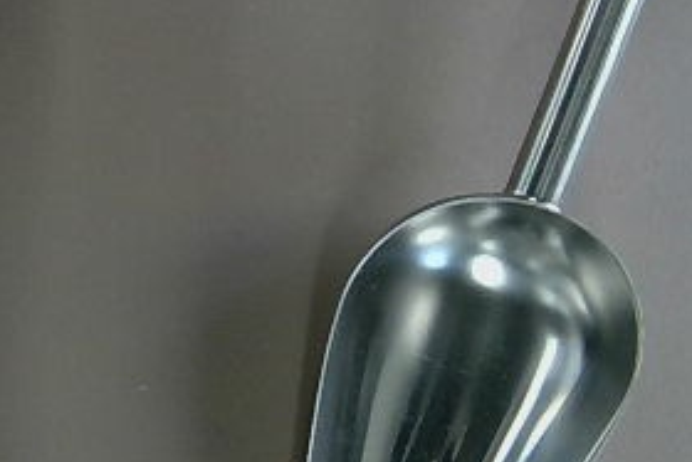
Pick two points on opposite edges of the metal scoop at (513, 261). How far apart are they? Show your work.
Physical size ≈ 8.0 cm
Opposite edges: (418, 212), (639, 327)
Size in pixels = √((639 − 418)² + (327 − 212)²) = 249 px
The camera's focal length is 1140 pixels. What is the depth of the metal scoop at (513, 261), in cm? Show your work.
Distance from the camera = focal length × physical size / size in pixels = 1140 × 8.0 / 249 = 36.6 cm
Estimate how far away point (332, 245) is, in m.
0.397
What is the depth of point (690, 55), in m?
0.403
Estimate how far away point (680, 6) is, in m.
0.403
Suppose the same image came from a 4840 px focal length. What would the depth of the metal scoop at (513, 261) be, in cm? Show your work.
Distance from the camera = focal length × physical size / size in pixels = 4840 × 8.0 / 249 = 155.5 cm
